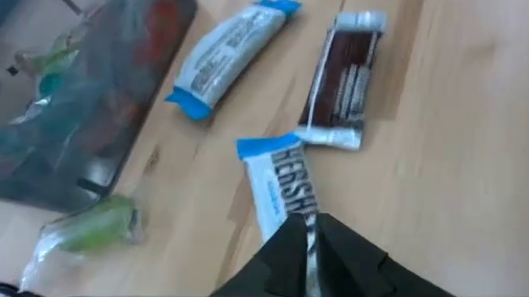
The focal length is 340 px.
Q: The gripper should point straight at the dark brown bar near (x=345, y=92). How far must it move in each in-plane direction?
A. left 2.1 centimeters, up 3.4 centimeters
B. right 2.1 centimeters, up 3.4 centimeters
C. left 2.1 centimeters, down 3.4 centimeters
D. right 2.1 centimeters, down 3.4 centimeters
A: B
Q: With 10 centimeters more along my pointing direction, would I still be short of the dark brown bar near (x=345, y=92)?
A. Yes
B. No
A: B
